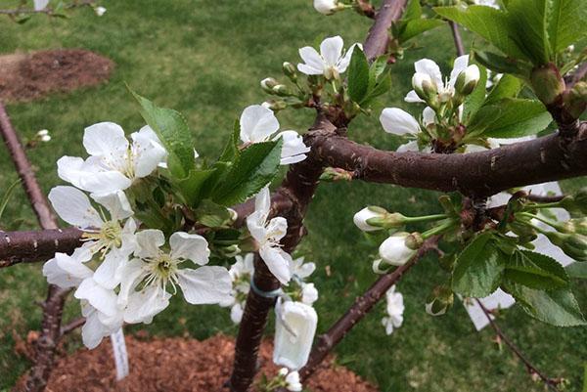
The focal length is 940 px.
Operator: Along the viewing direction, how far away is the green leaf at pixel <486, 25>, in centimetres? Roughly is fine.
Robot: 29 centimetres
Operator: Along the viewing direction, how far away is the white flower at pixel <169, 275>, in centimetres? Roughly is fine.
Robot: 33 centimetres
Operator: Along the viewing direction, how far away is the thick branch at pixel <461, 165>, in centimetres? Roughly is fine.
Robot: 31 centimetres
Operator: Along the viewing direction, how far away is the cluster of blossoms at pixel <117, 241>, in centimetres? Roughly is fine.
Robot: 34 centimetres
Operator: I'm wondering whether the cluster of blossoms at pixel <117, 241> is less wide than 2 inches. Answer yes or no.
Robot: no
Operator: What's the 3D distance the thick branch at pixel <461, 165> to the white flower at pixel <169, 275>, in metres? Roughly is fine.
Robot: 0.11 metres
